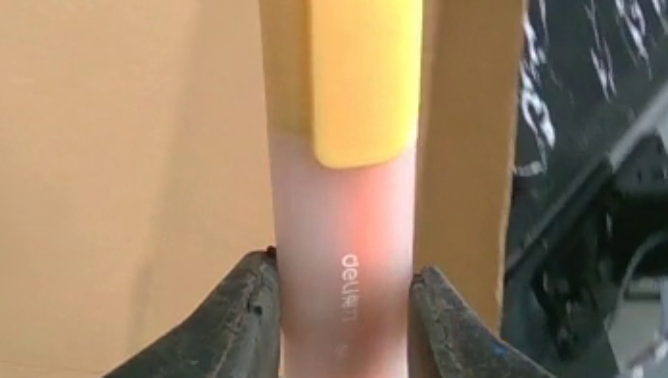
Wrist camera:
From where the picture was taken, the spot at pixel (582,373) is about 56.3 centimeters away.
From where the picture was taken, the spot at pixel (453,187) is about 44.1 centimeters away.
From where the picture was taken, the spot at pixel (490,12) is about 44.7 centimeters away.
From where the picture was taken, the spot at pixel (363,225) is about 13.1 centimeters away.
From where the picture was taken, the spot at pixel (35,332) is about 25.9 centimeters away.
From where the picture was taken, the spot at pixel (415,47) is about 12.0 centimeters away.
